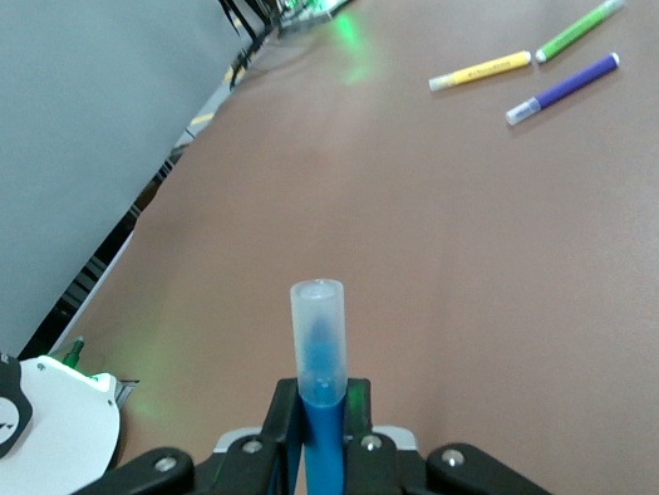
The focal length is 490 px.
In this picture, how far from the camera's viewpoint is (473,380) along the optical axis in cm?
35.4

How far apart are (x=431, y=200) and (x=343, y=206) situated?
112 millimetres

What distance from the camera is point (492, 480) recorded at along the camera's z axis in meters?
0.101

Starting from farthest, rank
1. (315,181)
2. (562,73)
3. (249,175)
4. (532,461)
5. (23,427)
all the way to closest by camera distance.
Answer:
(249,175)
(315,181)
(562,73)
(23,427)
(532,461)

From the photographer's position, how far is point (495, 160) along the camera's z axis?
19.58 inches

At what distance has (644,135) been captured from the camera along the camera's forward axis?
42.3cm

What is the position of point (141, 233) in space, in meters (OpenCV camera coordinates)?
(-0.294, -0.023, 0.777)

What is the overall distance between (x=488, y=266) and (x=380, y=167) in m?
0.220

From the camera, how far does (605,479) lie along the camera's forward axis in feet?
0.905

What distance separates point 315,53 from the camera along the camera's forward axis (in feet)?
3.131

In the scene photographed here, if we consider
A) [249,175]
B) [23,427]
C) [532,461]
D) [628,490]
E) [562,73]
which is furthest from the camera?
[249,175]

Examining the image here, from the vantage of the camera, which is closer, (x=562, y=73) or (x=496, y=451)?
(x=496, y=451)

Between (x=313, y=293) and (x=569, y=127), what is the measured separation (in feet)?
1.429

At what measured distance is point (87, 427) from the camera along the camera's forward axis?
0.474 m

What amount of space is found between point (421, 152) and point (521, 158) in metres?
0.125

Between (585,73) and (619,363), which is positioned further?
(585,73)

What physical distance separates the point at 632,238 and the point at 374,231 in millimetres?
241

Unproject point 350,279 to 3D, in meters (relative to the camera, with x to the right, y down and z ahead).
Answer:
(0.022, 0.031, 0.485)

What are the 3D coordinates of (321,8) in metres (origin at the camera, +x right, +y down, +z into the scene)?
(-0.017, -0.534, 1.061)

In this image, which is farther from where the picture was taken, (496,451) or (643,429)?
(496,451)

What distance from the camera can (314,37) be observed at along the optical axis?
102.3cm

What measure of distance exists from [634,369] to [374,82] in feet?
1.873

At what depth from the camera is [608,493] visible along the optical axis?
0.890 feet
